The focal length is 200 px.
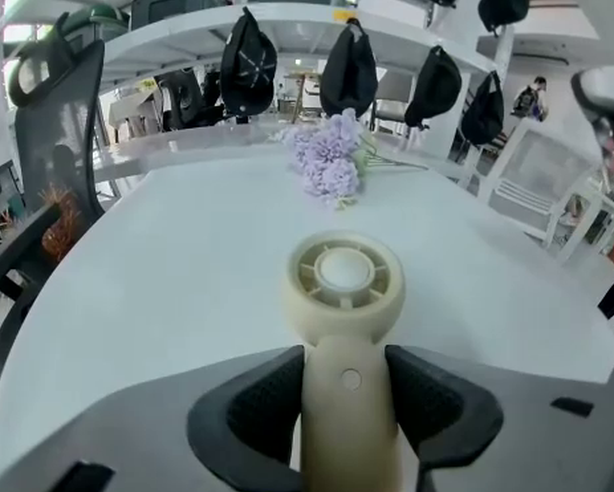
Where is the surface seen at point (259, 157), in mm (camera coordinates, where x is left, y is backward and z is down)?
(107, -420, -192)

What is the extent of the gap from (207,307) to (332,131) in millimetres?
244

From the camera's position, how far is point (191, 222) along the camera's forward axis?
0.23 metres

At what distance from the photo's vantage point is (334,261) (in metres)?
0.11

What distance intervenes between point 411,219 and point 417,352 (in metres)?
0.18

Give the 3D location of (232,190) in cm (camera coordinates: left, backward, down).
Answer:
(11.1, -29.0, -8.2)

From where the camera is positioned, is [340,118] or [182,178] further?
[182,178]

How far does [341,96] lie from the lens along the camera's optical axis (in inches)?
16.59

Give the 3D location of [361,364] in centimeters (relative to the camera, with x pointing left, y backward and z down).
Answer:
(-2.5, -8.5, 5.7)

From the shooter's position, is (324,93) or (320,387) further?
(324,93)

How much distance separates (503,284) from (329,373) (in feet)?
0.61

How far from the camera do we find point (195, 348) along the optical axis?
114 millimetres

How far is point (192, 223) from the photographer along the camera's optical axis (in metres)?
0.23

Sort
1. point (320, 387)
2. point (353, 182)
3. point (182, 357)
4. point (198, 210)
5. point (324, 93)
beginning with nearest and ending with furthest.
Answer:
point (320, 387), point (182, 357), point (353, 182), point (198, 210), point (324, 93)

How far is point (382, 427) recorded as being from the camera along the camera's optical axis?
6.6 centimetres

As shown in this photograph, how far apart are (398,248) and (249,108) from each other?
1.721 ft

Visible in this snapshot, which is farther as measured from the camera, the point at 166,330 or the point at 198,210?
the point at 198,210

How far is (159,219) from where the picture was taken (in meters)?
0.23

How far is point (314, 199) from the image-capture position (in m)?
0.26

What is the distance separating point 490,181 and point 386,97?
0.94 m

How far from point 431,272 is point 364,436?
14.0 cm

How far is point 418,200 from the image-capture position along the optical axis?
0.26 meters

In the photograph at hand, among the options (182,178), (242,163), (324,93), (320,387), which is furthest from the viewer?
(324,93)
